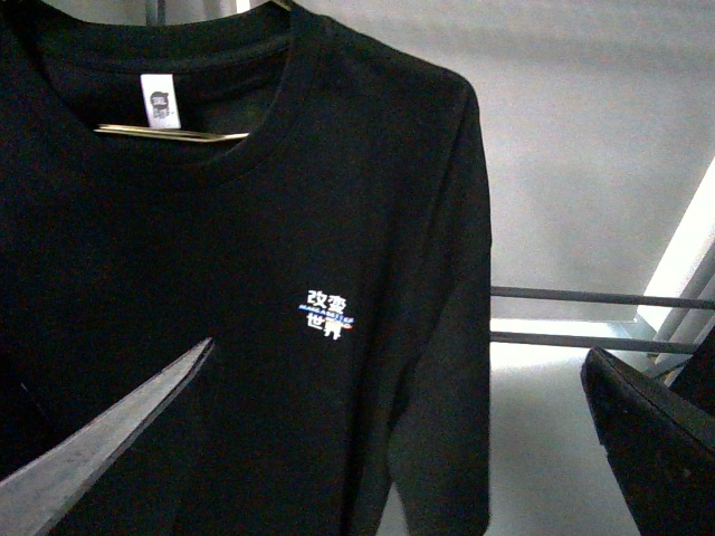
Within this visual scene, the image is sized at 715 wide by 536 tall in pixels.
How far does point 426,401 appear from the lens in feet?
1.100

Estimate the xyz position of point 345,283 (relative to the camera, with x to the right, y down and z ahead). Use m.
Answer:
(-0.008, 0.006, 0.303)

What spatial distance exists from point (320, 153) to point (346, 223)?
4.6cm

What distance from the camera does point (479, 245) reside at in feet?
1.015

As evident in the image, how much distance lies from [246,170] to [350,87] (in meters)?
0.078

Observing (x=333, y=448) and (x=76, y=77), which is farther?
(x=333, y=448)

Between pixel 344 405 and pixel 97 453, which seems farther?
pixel 344 405

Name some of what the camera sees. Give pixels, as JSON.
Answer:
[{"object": "wire clothes hanger", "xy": [168, 134]}, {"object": "black T-shirt", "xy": [222, 313]}]

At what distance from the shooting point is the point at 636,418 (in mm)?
83

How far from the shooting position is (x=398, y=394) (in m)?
0.344

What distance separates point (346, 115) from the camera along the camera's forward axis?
0.265 metres

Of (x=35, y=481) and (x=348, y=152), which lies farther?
(x=348, y=152)

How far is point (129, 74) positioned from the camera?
25.4 centimetres

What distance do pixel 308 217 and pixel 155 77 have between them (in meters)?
0.119

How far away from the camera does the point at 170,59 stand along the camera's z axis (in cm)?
25.8

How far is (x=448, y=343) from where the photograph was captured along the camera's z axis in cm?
32.5

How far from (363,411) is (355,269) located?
12.0 cm

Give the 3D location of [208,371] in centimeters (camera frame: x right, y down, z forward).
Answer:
(-3.1, 2.0, 9.2)
